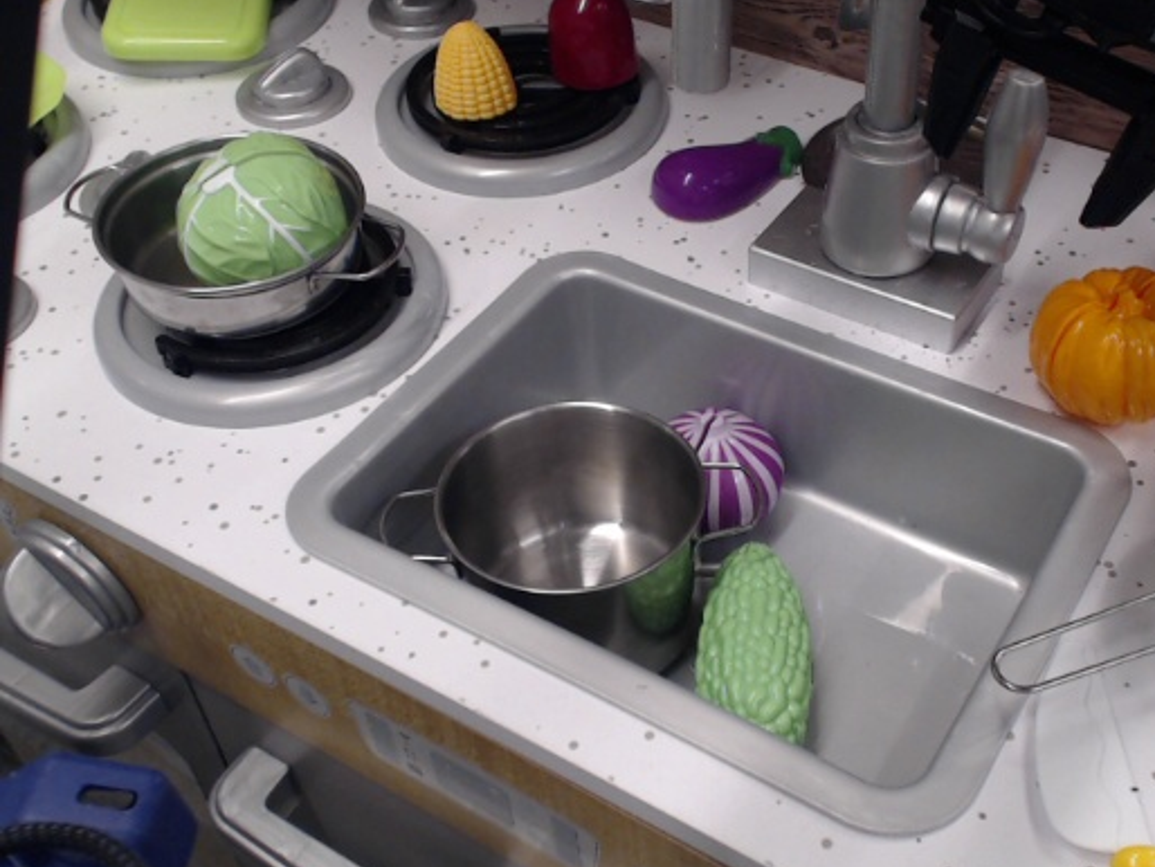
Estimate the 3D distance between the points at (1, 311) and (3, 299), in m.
0.001
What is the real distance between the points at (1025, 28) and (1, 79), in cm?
33.6
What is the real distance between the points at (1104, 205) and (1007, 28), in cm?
6.4
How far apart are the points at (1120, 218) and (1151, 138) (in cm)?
3.4
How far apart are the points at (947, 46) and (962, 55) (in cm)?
0.5
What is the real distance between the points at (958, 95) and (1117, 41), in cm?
5.2
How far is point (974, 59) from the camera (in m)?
0.408
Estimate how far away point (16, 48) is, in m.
0.128
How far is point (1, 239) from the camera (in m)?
0.136
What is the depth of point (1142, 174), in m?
0.414
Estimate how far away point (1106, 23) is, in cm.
38.7
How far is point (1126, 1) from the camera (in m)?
0.379
